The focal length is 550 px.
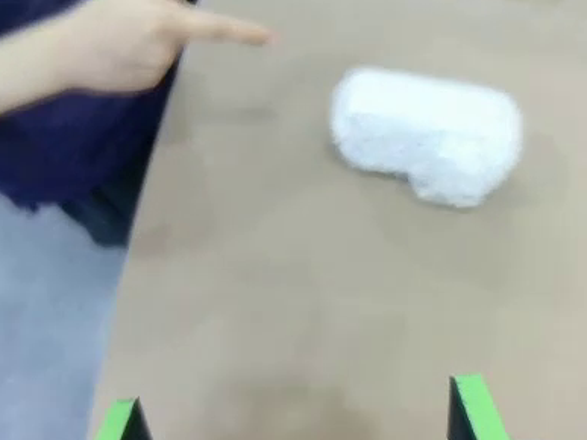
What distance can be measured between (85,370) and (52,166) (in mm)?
973

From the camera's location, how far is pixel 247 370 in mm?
462

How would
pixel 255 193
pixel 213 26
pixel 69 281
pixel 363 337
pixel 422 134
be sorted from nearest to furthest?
pixel 213 26 → pixel 422 134 → pixel 363 337 → pixel 255 193 → pixel 69 281

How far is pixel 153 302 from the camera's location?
19.20 inches

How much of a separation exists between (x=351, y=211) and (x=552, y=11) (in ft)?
1.103

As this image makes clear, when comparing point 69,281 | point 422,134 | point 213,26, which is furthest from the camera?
point 69,281

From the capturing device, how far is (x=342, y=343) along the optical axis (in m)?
0.462

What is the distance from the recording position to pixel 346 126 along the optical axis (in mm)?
448

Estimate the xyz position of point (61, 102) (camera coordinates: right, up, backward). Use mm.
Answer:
(-259, 134, -572)

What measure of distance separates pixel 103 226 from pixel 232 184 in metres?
0.424

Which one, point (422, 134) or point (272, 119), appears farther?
point (272, 119)

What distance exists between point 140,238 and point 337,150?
204mm

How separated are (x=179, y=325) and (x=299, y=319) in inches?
4.24

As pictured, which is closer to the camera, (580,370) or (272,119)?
(580,370)

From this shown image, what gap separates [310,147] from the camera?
519mm

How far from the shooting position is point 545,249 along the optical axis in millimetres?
468

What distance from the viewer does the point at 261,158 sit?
0.521 metres

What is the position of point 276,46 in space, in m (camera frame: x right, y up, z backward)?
(-0.017, 0.182, -0.559)

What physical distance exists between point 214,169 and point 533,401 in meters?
0.362

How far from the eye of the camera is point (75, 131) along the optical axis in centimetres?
61.7

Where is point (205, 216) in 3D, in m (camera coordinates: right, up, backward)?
(-0.082, 0.004, -0.509)

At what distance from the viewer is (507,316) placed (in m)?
0.454
